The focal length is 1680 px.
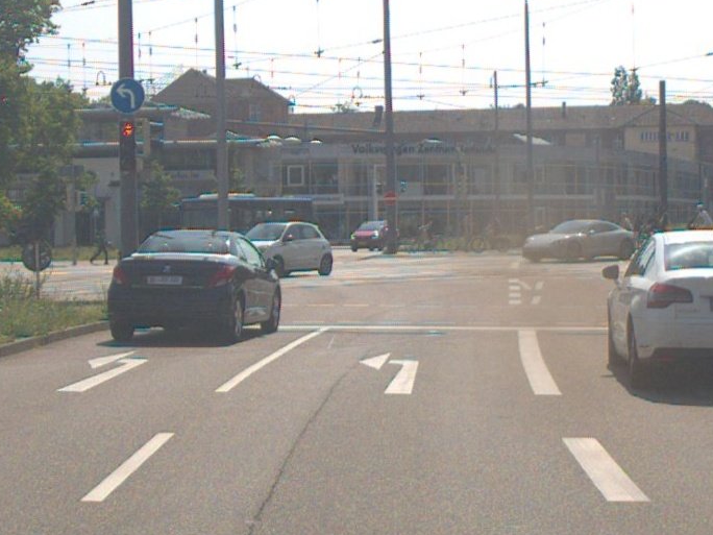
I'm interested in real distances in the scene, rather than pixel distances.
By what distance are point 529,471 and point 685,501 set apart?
4.33 ft

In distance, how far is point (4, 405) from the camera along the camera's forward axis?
1401cm

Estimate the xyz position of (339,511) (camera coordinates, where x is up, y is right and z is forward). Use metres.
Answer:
(-1.24, -0.09, 9.02)

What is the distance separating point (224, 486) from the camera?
9809 millimetres

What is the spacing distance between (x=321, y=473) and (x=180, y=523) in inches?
73.2

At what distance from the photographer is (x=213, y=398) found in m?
14.7

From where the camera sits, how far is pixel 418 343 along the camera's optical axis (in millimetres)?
21696

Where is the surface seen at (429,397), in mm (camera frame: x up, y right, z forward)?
(-1100, 649, 14968)

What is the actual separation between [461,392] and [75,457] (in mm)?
5224

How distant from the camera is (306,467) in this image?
422 inches

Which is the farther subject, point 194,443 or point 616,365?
point 616,365

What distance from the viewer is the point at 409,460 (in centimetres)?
1094

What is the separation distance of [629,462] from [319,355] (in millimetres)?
8659

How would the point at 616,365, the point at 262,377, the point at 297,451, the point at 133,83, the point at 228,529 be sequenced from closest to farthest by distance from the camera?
the point at 228,529 → the point at 297,451 → the point at 262,377 → the point at 616,365 → the point at 133,83

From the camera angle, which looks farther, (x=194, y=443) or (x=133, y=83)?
(x=133, y=83)

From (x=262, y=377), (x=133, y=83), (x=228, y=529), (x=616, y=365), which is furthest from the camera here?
(x=133, y=83)

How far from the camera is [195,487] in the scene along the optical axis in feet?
32.3

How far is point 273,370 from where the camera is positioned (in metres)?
17.6

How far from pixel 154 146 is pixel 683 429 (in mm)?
17364

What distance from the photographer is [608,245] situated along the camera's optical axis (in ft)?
198

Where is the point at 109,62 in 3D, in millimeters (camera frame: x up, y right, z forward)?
(3325, -4194, 28535)

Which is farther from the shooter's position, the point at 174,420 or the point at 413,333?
the point at 413,333

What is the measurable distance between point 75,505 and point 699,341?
7.79m
